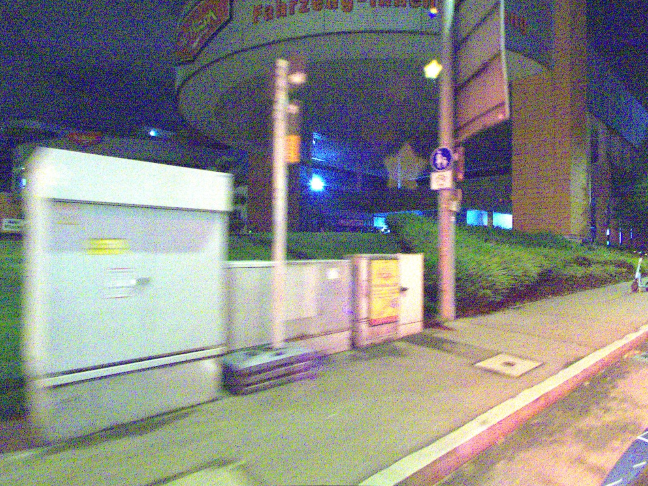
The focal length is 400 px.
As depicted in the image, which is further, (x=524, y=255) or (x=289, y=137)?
(x=524, y=255)

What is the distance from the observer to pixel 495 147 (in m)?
42.0

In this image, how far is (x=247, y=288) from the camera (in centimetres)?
411

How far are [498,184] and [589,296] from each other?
31.8 meters

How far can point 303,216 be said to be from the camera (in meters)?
48.4

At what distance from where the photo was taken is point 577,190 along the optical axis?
22.6 meters

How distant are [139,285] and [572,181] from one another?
24868 mm

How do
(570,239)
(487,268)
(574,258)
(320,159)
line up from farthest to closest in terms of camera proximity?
(320,159)
(570,239)
(574,258)
(487,268)

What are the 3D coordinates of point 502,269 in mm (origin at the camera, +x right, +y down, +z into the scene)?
(3642, 510, 8172)

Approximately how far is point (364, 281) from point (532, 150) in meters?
22.9

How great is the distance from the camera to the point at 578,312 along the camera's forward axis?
811 cm

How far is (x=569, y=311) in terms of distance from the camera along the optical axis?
819 centimetres

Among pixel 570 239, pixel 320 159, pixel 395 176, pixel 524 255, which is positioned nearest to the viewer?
pixel 524 255

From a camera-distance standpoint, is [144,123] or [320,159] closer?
[144,123]

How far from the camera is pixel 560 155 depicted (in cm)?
2279

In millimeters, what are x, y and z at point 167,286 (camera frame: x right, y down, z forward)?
(-1233, 329, 3182)

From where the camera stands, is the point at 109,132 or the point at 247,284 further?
the point at 247,284

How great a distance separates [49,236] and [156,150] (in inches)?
1957

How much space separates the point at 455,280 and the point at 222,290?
5241mm

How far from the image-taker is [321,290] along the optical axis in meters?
4.80

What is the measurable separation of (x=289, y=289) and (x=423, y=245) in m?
6.21

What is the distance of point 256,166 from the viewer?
155 feet

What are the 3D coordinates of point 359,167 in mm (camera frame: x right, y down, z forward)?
(4662, -9618, 53326)
